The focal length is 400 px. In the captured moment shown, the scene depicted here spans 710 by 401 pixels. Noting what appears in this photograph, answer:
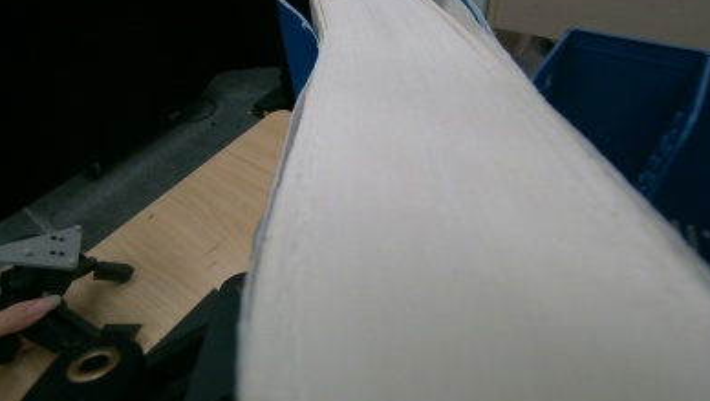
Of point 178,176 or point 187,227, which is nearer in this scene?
point 187,227

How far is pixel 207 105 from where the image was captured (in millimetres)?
1834

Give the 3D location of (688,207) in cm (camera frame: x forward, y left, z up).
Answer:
(30.8, -26.0, -0.6)

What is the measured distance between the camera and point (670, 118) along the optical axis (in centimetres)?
27.3

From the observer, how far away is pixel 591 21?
3.973 feet

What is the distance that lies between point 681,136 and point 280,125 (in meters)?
0.581

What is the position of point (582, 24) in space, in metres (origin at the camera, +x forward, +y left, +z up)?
(1.235, -0.717, 0.554)

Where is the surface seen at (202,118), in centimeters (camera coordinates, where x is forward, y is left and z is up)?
(177.5, 68.8, 37.1)

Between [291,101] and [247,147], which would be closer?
[247,147]

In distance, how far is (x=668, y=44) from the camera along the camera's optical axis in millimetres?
252

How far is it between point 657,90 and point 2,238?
1837mm

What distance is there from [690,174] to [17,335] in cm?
62.7

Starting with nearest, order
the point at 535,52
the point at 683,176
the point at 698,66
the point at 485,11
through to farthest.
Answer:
the point at 698,66 < the point at 683,176 < the point at 485,11 < the point at 535,52

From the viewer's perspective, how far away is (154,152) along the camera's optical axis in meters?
1.637

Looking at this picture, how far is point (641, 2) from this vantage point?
1109 mm

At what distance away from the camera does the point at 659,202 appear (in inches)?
12.58

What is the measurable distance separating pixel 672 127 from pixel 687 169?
67 mm

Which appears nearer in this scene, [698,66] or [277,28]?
[698,66]

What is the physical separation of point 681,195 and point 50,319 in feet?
1.863

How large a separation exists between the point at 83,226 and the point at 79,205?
0.397ft

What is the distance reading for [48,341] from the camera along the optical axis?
15.10 inches

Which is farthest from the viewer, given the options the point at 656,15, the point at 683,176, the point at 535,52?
the point at 535,52

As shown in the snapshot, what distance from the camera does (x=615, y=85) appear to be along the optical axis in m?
0.284
